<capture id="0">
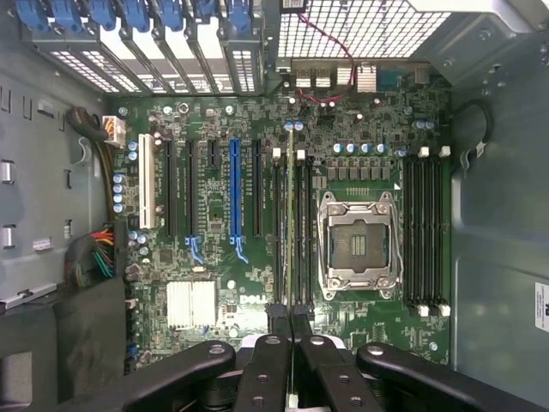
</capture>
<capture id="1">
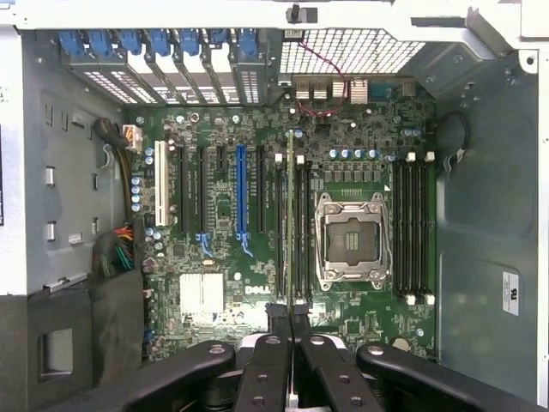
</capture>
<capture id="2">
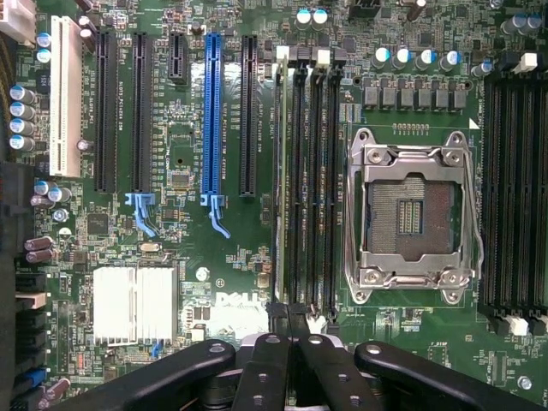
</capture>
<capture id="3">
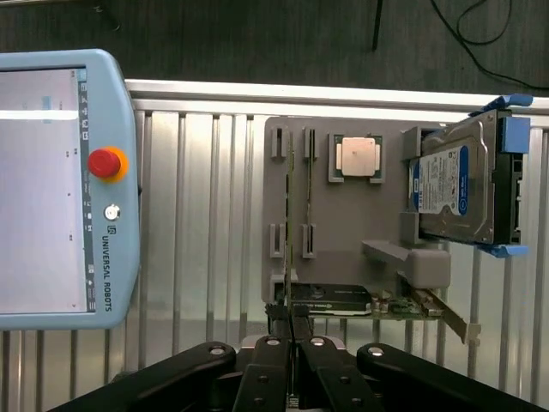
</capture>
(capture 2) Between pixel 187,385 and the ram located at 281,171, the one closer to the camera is pixel 187,385.
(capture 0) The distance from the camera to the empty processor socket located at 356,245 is 32.1 cm.
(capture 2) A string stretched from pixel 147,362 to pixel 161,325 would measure 2.8 cm.
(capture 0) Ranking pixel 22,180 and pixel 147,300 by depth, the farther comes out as pixel 147,300.
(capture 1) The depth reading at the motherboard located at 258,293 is 35.8 cm.
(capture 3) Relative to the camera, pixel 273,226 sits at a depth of 38.6 cm.
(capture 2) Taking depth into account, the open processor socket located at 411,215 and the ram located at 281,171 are 8.0 cm apart.
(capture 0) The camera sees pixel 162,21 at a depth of 20.2 cm.
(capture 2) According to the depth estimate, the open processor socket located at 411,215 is 19.7 cm from the camera.
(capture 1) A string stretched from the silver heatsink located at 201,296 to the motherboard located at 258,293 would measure 6.0 cm.
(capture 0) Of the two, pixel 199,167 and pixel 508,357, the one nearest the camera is pixel 508,357.
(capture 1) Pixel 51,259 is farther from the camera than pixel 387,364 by 14.0 cm.
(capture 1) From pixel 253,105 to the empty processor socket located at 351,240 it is 17.5 cm.
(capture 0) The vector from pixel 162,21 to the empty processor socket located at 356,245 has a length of 23.9 cm.
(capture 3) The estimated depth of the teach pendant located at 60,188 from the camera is 35.7 cm.
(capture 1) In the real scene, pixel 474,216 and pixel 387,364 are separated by 25.5 cm, point to point.
